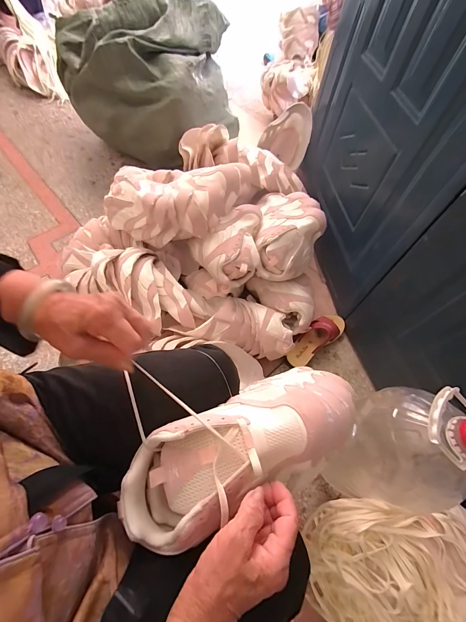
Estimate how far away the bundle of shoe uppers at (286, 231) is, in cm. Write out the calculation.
Edge pixels: (290, 193), (290, 279)
Physical span parallel to the image plane ≈ 24.3 cm
Apparent span = 279 − 193 = 86 px
Focal length ≈ 280 px
Depth = focal length × physical span / apparent span = 280 × 24.3 / 86 = 79.1 cm
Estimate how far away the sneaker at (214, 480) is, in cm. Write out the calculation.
Edge pixels: (119, 517), (353, 392)
Physical span parallel to the image plane ≈ 31.8 cm
Apparent span = √((353 − 119)² + (517 − 392)²) = 265 px
Depth = focal length × physical span / apparent span = 280 × 31.8 / 265 = 33.6 cm
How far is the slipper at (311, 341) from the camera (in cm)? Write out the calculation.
Edge pixels: (288, 362), (340, 317)
Physical span parallel to the image plane ≈ 20.1 cm
Apparent span = √((340 − 288)² + (362 − 317)²) = 69 px
Depth = focal length × physical span / apparent span = 280 × 20.1 / 69 = 81.6 cm
